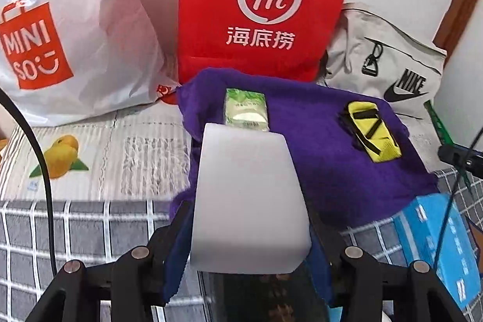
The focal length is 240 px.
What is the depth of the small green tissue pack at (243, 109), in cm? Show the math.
Real size: about 5.4 cm
Edges: (224, 106), (267, 113)
Size in the image = sqrt((267 - 224)^2 + (113 - 106)^2) = 44 px
Distance from the camera = focal length * real size / size in the image = 240 * 5.4 / 44 = 29.5 cm
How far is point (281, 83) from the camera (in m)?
0.344
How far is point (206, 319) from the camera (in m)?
0.161
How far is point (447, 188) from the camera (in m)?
0.308
